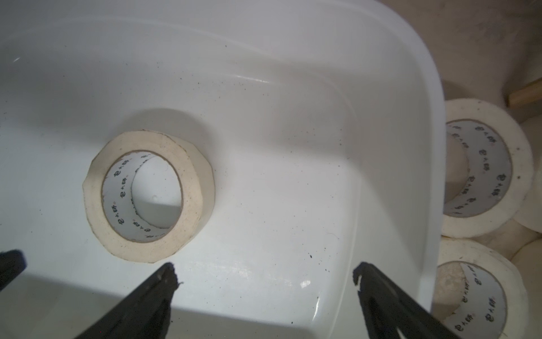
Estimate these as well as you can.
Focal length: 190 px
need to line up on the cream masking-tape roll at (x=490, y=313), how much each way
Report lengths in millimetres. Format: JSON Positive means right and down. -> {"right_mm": 207, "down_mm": 105}
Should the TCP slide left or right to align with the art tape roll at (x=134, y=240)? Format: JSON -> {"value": "left"}
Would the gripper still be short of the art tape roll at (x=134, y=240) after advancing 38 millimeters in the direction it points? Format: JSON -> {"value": true}
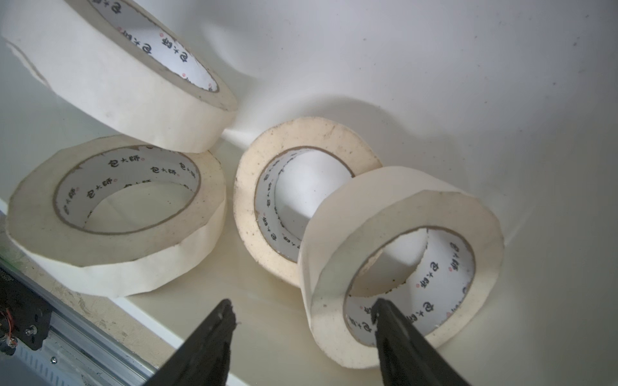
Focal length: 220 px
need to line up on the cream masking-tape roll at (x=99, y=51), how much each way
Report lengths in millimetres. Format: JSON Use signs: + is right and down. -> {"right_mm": -94, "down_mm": -97}
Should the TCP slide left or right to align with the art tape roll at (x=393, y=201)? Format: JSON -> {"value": "right"}
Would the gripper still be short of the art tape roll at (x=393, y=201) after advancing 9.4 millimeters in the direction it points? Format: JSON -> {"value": true}
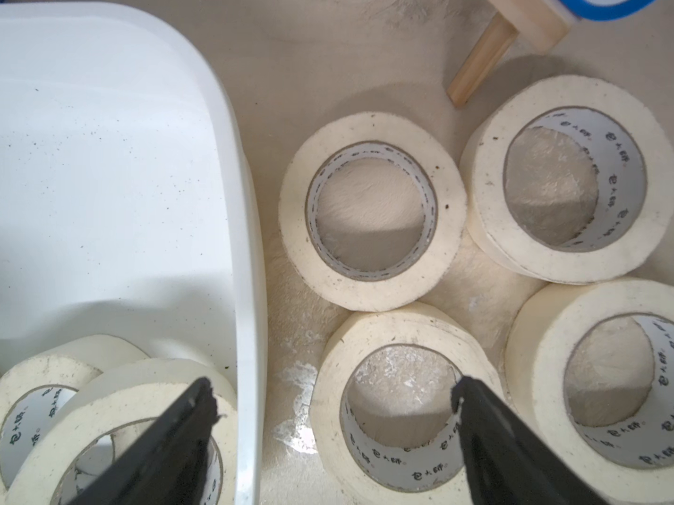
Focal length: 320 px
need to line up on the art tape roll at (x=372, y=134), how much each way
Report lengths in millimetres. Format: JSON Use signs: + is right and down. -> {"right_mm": 20, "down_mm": -44}
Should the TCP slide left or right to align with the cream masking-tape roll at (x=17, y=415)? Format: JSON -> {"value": "left"}
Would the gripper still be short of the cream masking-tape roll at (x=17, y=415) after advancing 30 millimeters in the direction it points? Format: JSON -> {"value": true}
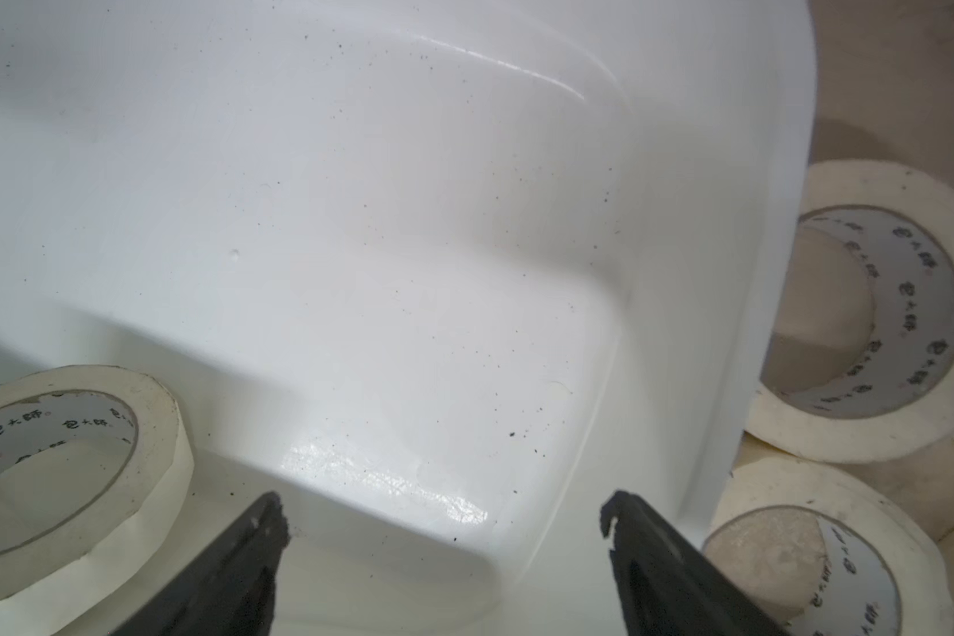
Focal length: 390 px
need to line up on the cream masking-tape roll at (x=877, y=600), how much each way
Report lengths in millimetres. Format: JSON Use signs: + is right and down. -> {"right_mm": 180, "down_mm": 90}
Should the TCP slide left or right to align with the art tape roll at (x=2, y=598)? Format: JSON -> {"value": "left"}
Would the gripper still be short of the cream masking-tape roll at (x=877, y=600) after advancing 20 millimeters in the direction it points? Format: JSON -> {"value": true}
